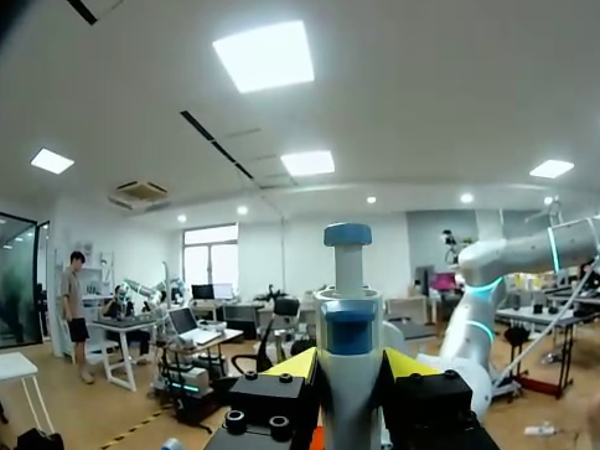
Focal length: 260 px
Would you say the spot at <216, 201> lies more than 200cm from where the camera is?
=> Yep
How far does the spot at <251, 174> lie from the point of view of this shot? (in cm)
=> Approx. 357.7cm
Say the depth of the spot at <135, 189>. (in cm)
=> Approx. 349.8cm
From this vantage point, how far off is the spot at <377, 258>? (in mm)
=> Approx. 5156mm
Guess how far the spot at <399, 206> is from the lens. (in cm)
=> Approx. 497.4cm
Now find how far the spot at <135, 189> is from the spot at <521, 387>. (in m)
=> Approx. 5.352m
